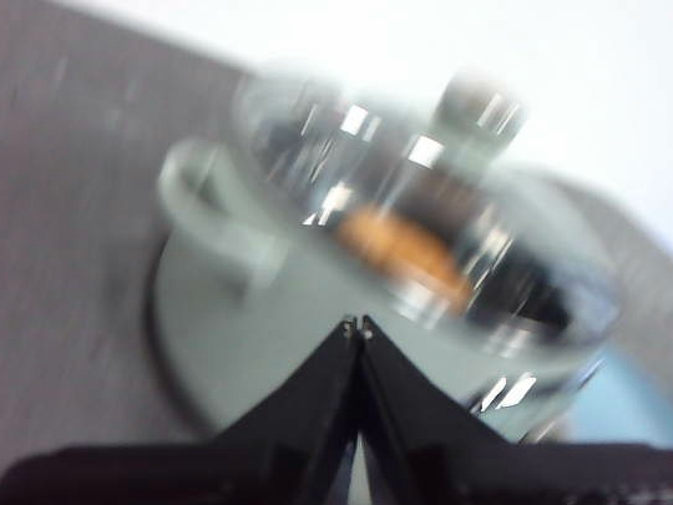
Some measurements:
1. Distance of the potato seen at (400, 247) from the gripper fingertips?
approx. 9.3 inches
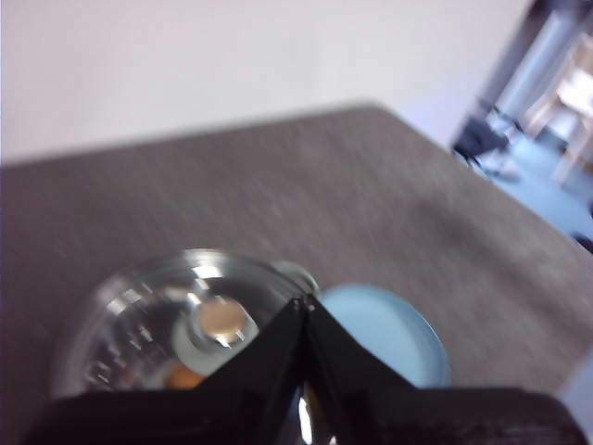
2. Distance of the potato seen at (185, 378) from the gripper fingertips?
approx. 12.1 inches
